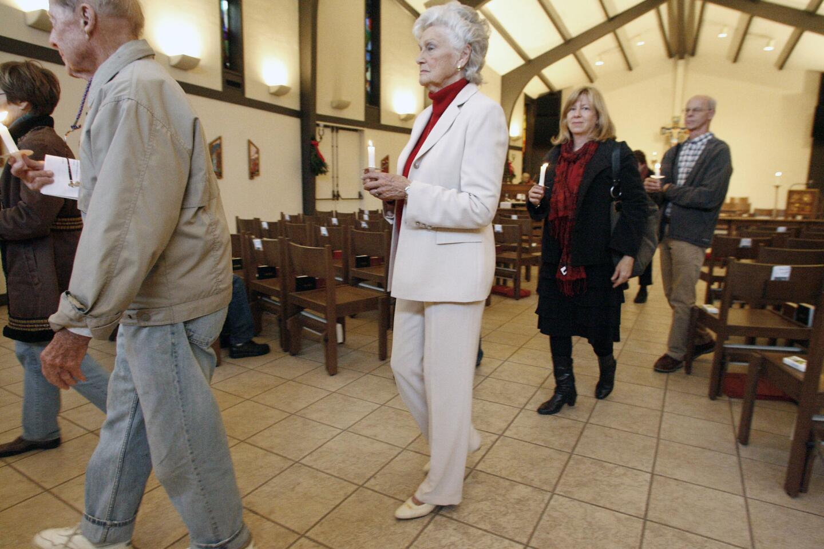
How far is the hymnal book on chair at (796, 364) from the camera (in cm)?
183.5
